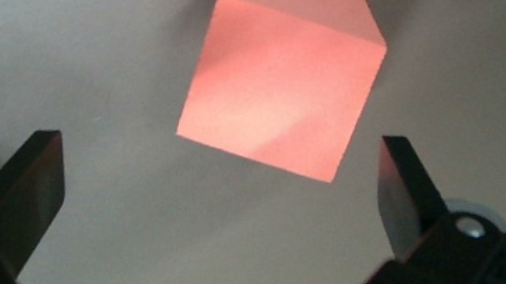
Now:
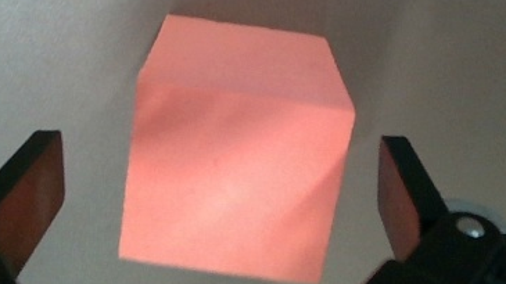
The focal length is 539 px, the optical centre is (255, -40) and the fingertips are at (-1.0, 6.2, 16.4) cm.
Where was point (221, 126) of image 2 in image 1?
[273, 41]
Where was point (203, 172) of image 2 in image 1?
[252, 75]
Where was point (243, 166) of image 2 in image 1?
[285, 76]
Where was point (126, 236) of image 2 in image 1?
[185, 117]
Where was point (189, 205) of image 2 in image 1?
[237, 101]
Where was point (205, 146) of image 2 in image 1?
[259, 55]
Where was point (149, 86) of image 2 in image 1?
out of view
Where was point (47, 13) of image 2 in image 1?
out of view
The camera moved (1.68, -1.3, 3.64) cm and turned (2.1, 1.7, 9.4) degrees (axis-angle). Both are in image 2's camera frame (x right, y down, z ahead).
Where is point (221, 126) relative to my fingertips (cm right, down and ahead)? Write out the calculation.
Same point in image 1: (273, 41)
Lens distortion: small
Without the rotation = (273, 41) rotated by (-2.1, -1.7, -9.4) degrees = (272, 58)
Parallax in y = 58 - 126 = -68 px
Pixels from centre = 58 - (-40) = 98 px
Depth = (focal length * move down - pixels from centre * move ahead) / parallax = (539 * (-1.3) - 98 * 3.64) / (-68) = (-700.7 - 356.72) / (-68) = -1057.42 / (-68) = 15.6 cm
Right of the camera = (x - centre x) * depth / focal length = (221 - 255) * 15.6 / 539 = -1.0 cm
Down from the camera = (y - centre y) * depth / focal length = (126 - (-40)) * 15.6 / 539 = 4.8 cm
From the fingertips = (right, down, depth) - fingertips = (-1.0, 4.8, 15.6) - (-1.0, 6.2, 16.4) = (0.0, -1.4, -0.8) cm
Would closing now pinch that exact spot? maybe
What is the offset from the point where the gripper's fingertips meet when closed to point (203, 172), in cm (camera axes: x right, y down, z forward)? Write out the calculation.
Same point in image 1: (252, 75)
Lens distortion: small
Without the rotation = (252, 75) rotated by (-2.1, -1.7, -9.4) degrees = (257, 96)
Parallax in y = 96 - 172 = -76 px
Pixels from centre = 96 - (-40) = 136 px
Depth = (focal length * move down - pixels from centre * move ahead) / parallax = (539 * (-1.3) - 136 * 3.64) / (-76) = (-700.7 - 495.04) / (-76) = -1195.74 / (-76) = 15.7 cm
Right of the camera = (x - centre x) * depth / focal length = (203 - 255) * 15.7 / 539 = -1.5 cm
Down from the camera = (y - centre y) * depth / focal length = (172 - (-40)) * 15.7 / 539 = 6.2 cm
From the fingertips = (right, down, depth) - fingertips = (-1.5, 6.2, 15.7) - (-1.0, 6.2, 16.4) = (-0.5, 0.0, -0.7) cm
Would closing now pinch that exact spot? yes
